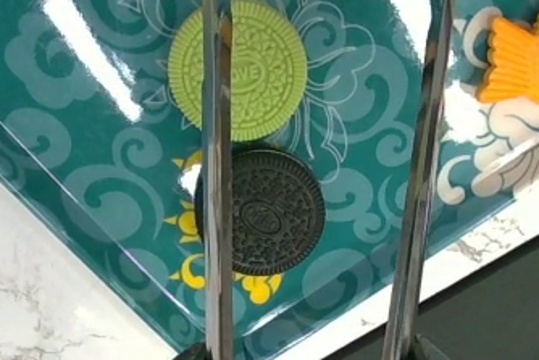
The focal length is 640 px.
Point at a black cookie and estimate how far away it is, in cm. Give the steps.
Position in the image: (278, 197)
Endpoints: (279, 150), (279, 273)
Size in pixels = 273 − 150 = 123 px
Actual size ≈ 4.5 cm
Depth = focal length × actual size / size in pixels = 640 × 4.5 / 123 = 23.4 cm
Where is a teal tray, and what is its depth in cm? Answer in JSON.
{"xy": [23, 4], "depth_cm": 18.8}
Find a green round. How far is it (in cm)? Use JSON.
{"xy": [270, 63], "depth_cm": 20.1}
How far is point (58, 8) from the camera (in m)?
0.191
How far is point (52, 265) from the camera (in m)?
0.233
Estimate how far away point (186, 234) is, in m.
0.233
